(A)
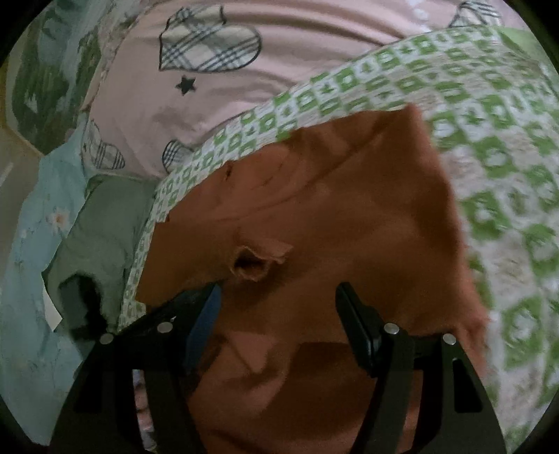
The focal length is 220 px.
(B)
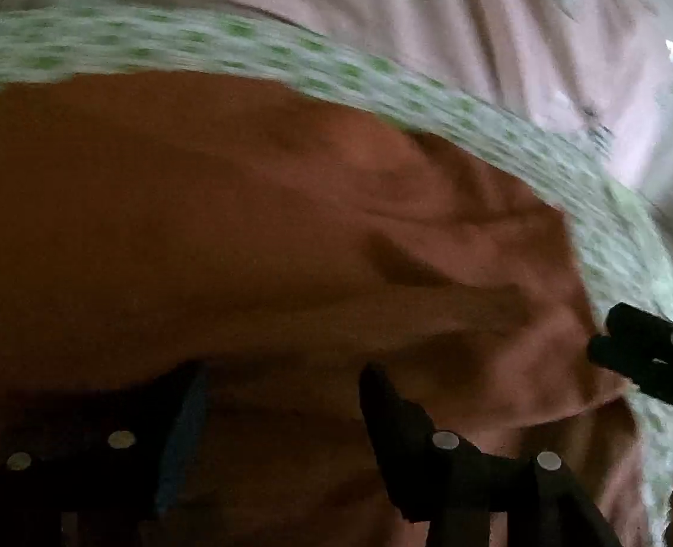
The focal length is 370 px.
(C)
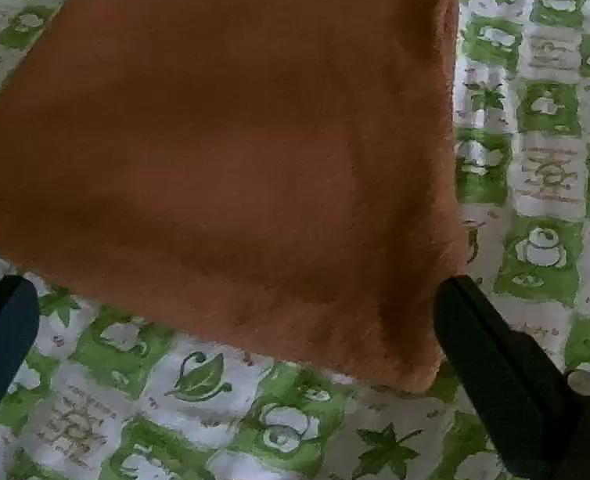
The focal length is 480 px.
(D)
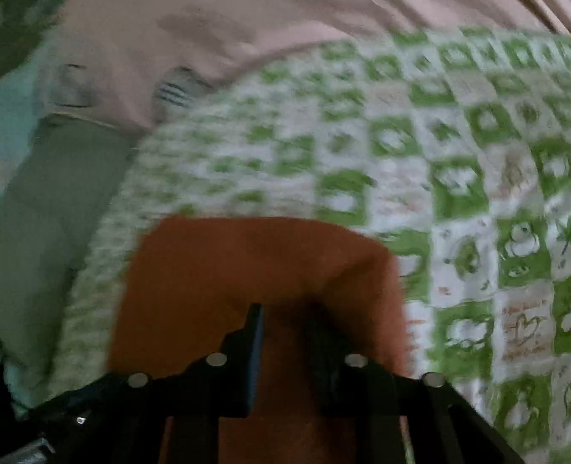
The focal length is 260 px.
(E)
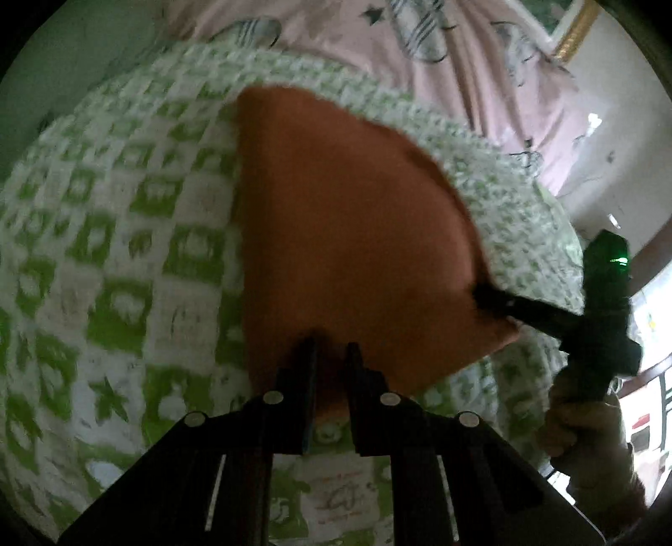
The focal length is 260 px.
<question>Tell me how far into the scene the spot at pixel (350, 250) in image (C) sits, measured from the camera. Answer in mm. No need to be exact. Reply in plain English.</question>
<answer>From the lens, the spot at pixel (350, 250) in image (C) is about 187 mm away.</answer>
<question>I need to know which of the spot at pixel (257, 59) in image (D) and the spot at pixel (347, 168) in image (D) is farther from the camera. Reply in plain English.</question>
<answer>Seen from the camera, of the spot at pixel (257, 59) in image (D) and the spot at pixel (347, 168) in image (D) the further one is the spot at pixel (257, 59) in image (D).</answer>
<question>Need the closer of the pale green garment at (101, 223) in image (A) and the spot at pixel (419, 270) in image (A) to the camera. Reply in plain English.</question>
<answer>Weighing the pale green garment at (101, 223) in image (A) against the spot at pixel (419, 270) in image (A) for camera distance, the nearer is the spot at pixel (419, 270) in image (A).</answer>
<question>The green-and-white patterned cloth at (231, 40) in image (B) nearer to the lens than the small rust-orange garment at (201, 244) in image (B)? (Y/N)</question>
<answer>N.</answer>
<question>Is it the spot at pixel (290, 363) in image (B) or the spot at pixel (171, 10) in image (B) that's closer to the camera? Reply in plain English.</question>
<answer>Looking at the spot at pixel (290, 363) in image (B) and the spot at pixel (171, 10) in image (B), the camera sits closer to the spot at pixel (290, 363) in image (B).</answer>
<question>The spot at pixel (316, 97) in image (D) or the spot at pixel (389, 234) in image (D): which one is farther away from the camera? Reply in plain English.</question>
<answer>In terms of distance to the camera, between the spot at pixel (316, 97) in image (D) and the spot at pixel (389, 234) in image (D) the larger belongs to the spot at pixel (316, 97) in image (D).</answer>
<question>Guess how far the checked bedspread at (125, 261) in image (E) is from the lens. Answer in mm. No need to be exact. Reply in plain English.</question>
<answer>From the look of it, the checked bedspread at (125, 261) in image (E) is 125 mm from the camera.</answer>
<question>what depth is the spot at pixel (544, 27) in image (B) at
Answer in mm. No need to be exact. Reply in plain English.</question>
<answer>From where the picture was taken, the spot at pixel (544, 27) in image (B) is about 362 mm away.</answer>
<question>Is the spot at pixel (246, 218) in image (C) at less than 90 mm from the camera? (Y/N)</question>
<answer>N.</answer>
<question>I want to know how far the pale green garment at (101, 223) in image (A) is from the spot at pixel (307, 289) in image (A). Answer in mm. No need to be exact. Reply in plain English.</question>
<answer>The Euclidean distance from the pale green garment at (101, 223) in image (A) to the spot at pixel (307, 289) in image (A) measures 649 mm.</answer>
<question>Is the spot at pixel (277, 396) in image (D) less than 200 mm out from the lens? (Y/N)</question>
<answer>Y.</answer>
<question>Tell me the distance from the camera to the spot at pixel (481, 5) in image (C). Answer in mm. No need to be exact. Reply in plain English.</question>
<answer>The spot at pixel (481, 5) in image (C) sits 281 mm from the camera.</answer>
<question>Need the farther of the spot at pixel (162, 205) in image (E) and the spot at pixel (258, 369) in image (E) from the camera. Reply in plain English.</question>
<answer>Between the spot at pixel (162, 205) in image (E) and the spot at pixel (258, 369) in image (E), the one lying at greater depth is the spot at pixel (162, 205) in image (E).</answer>
